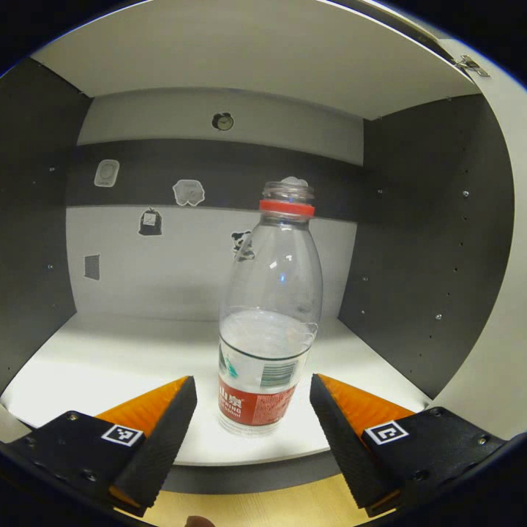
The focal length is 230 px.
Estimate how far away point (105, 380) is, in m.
0.197
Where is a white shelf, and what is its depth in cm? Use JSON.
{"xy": [107, 366], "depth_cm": 22.2}
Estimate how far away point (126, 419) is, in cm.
7.9
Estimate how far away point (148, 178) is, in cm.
29.8
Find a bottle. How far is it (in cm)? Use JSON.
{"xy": [268, 315], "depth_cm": 11.9}
